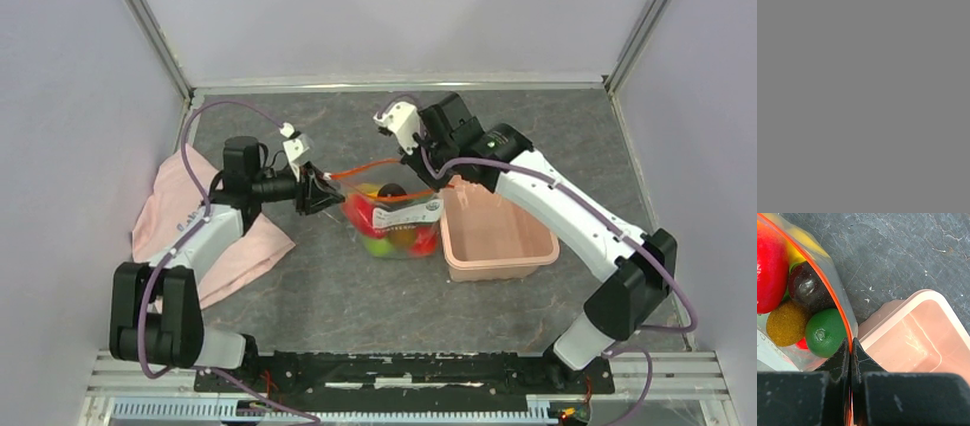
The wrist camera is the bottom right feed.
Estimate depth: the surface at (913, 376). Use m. ~0.035 metres
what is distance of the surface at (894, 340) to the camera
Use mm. ~392 millimetres
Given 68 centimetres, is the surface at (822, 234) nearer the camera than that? yes
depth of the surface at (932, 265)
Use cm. ~38.4 centimetres
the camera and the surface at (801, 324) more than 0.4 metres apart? no
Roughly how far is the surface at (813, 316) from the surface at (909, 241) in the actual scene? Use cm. ~26.8 centimetres
